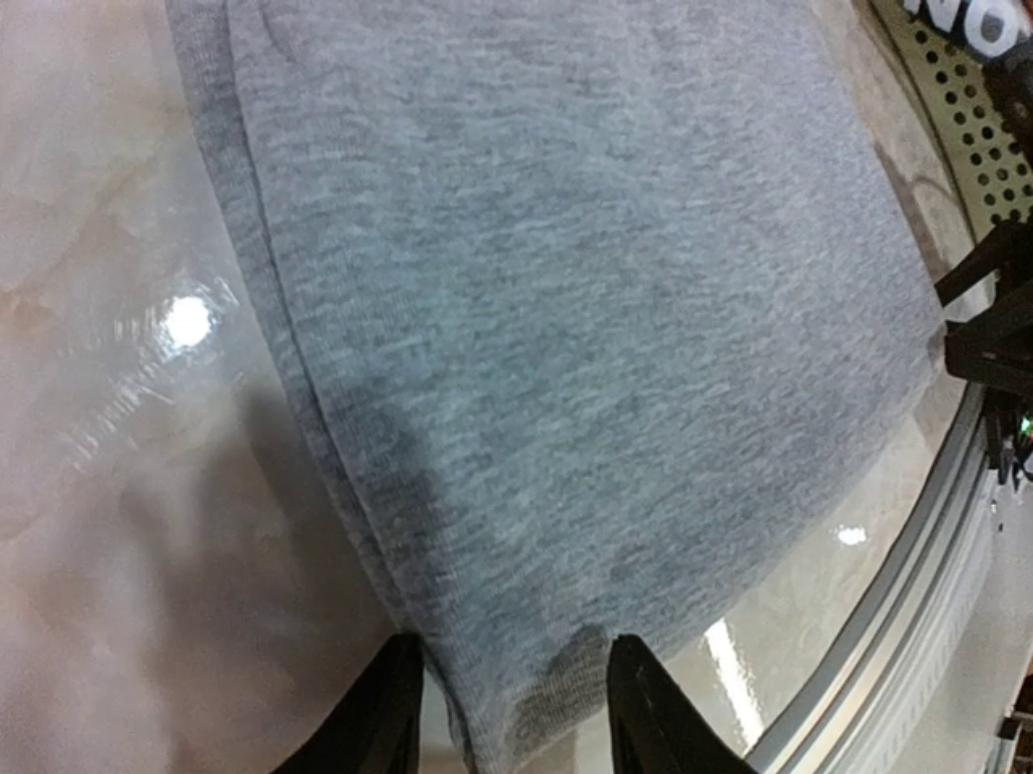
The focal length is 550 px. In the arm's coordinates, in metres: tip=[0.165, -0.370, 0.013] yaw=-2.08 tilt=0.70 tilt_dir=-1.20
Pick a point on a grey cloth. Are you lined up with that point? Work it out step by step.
Grey cloth: pixel (593, 297)
Going straight down, the gripper lands at: (504, 655)
Offset right in the picture ~ 0.020 m
Offset up in the picture ~ 0.071 m
Picture right, in the arm's axes = (cos(yaw), sin(yaw)) = (cos(-2.08), sin(-2.08)) = (-0.487, -0.873)
Picture up, in the arm's axes = (-sin(yaw), cos(yaw)) = (0.873, -0.487)
Move = offset right * picture right + offset up * picture up = 0.020 * (-0.487, -0.873) + 0.071 * (0.873, -0.487) = (0.052, -0.052) m
Goal = tip + move = (0.165, -0.370) + (0.052, -0.052) = (0.217, -0.422) m
Length of the move = sqrt(0.052**2 + (-0.052)**2) = 0.074 m
Lined up (within 0.02 m)? 0.074 >= 0.02, so no
